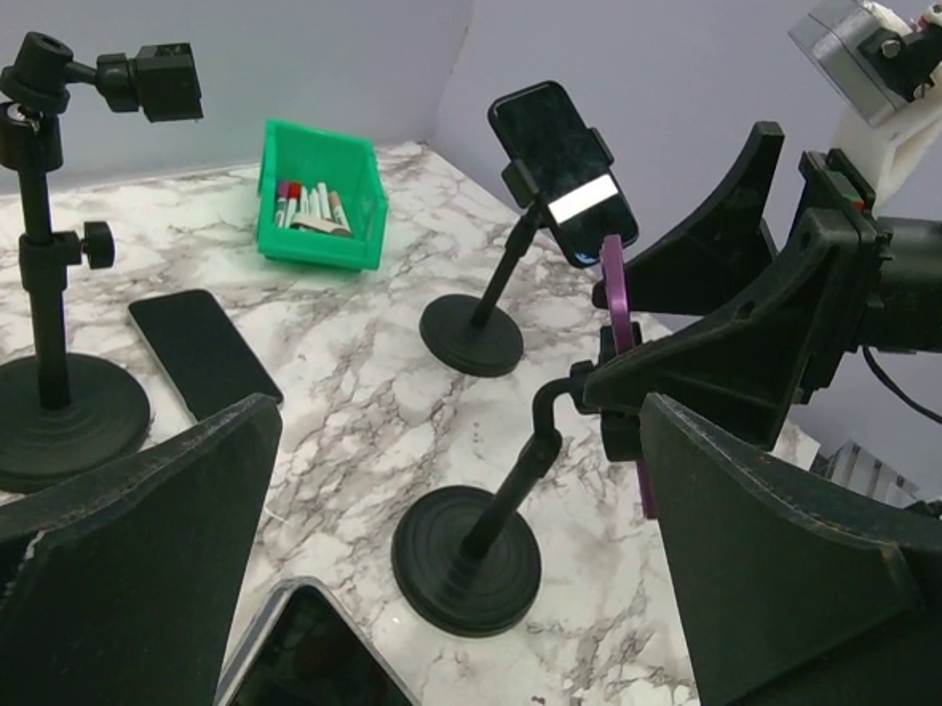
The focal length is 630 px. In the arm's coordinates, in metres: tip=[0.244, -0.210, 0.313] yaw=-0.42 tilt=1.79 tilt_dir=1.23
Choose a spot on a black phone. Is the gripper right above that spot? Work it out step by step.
Black phone: at (302, 654)
Going straight down, the gripper lands at: (327, 684)
Error right in the picture ≈ -0.013 m
Error up in the picture ≈ 0.004 m
Picture right, in the arm's axes = (cos(yaw), sin(yaw)) = (cos(-0.42), sin(-0.42)) = (0.913, -0.408)
Picture up, in the arm's axes = (-sin(yaw), cos(yaw)) = (0.408, 0.913)
Move = error right * picture right + error up * picture up = -0.013 * (0.913, -0.408) + 0.004 * (0.408, 0.913) = (-0.010, 0.009) m
Target = tip + move = (0.244, -0.210) + (-0.010, 0.009) = (0.234, -0.201) m
Length of the move = sqrt((-0.010)^2 + 0.009^2) = 0.013 m
Lined up (within 0.02 m)? 0.013 < 0.02, so yes
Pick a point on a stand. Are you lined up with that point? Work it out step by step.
Stand: at (467, 558)
Going straight down, the gripper lands at: (327, 684)
Error right in the picture ≈ 0.096 m
Error up in the picture ≈ 0.153 m
Picture right, in the arm's axes = (cos(yaw), sin(yaw)) = (cos(-0.42), sin(-0.42)) = (0.913, -0.408)
Picture up, in the arm's axes = (-sin(yaw), cos(yaw)) = (0.408, 0.913)
Move = error right * picture right + error up * picture up = 0.096 * (0.913, -0.408) + 0.153 * (0.408, 0.913) = (0.150, 0.101) m
Target = tip + move = (0.244, -0.210) + (0.150, 0.101) = (0.394, -0.109) m
Length of the move = sqrt(0.150^2 + 0.101^2) = 0.181 m
Lined up (within 0.02 m)? 0.181 >= 0.02, so no
